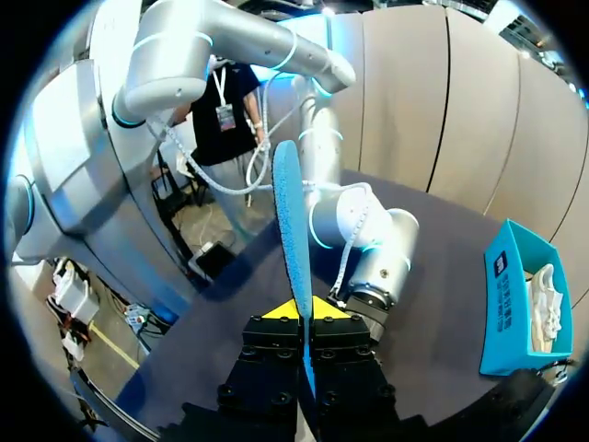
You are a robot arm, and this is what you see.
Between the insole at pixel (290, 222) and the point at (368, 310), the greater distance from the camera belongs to the point at (368, 310).
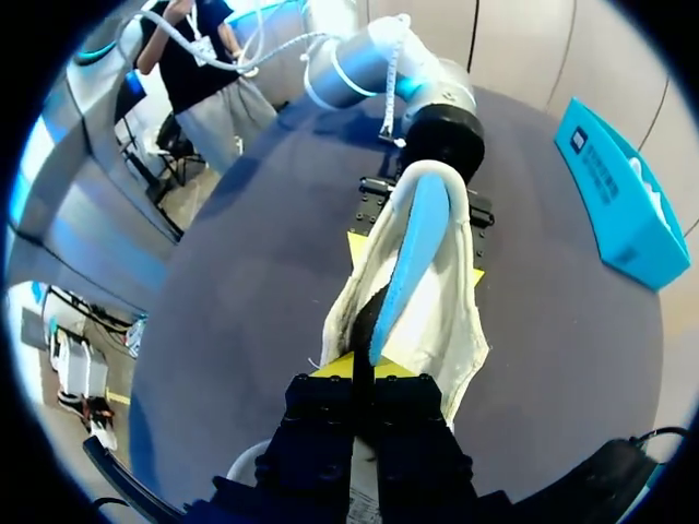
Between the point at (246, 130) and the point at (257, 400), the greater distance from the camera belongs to the point at (246, 130).
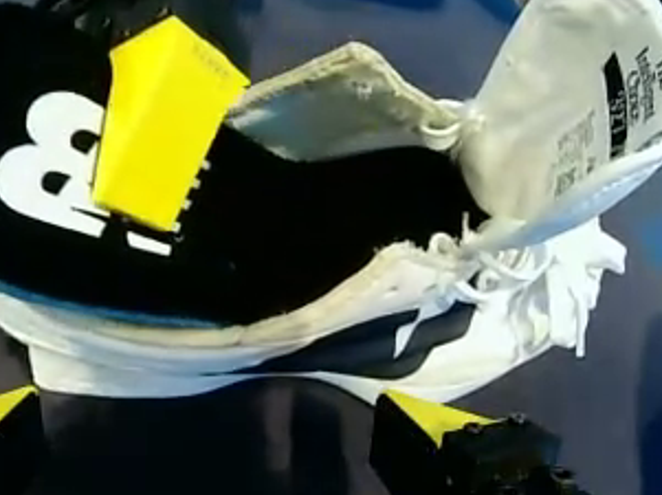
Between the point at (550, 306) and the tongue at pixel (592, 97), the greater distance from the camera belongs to the point at (550, 306).
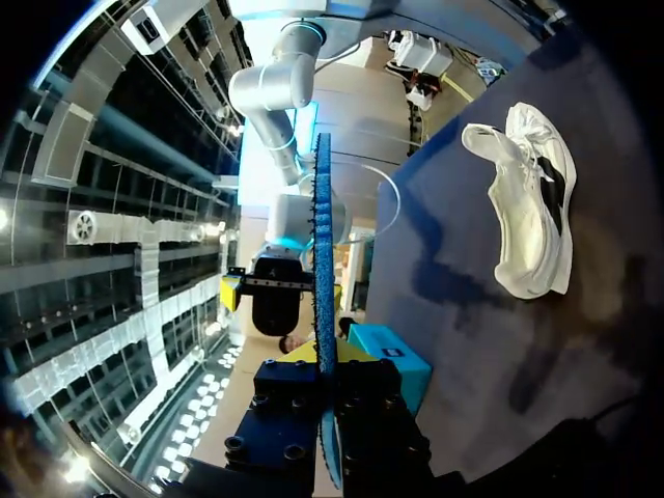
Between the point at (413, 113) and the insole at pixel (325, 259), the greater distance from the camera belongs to the point at (413, 113).
